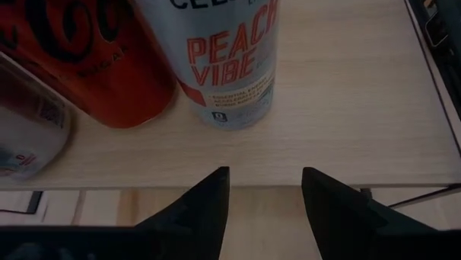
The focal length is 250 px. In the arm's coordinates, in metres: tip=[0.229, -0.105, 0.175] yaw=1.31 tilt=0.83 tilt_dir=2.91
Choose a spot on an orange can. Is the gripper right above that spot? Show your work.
Orange can: pixel (74, 38)
Spot straight below the gripper: (260, 229)
Gap right in the picture ~ -0.078 m
Gap up in the picture ~ 0.048 m
Picture right, in the arm's axes = (cos(yaw), sin(yaw)) = (cos(1.31), sin(1.31)) = (0.258, 0.966)
Picture up, in the arm's axes = (-sin(yaw), cos(yaw)) = (-0.966, 0.258)
Move = gap right * picture right + gap up * picture up = -0.078 * (0.258, 0.966) + 0.048 * (-0.966, 0.258) = (-0.066, -0.063) m
New position = tip + move = (0.229, -0.105) + (-0.066, -0.063) = (0.163, -0.168) m
Distance to move = sqrt((-0.066)**2 + (-0.063)**2) = 0.091 m
Lined up (within 0.02 m)? 0.091 >= 0.02, so no
